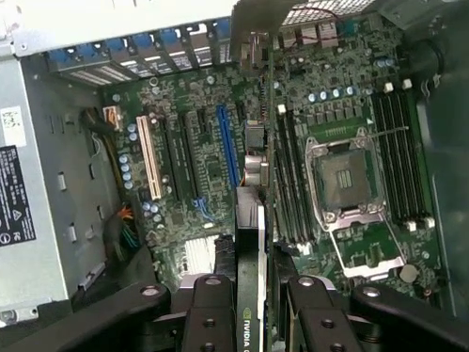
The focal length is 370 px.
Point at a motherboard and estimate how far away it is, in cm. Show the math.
Pixel: (345, 129)
Edge pixels: (132, 201), (422, 152)
Apparent size = √((422 - 132)² + (201 - 152)²) = 294 px
Actual size ≈ 31.3 cm
Distance = focal length · actual size / apparent size = 370 · 31.3 / 294 = 39.4 cm
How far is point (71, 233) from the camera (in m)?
0.268
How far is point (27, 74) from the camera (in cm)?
24.6
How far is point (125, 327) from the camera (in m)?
0.091
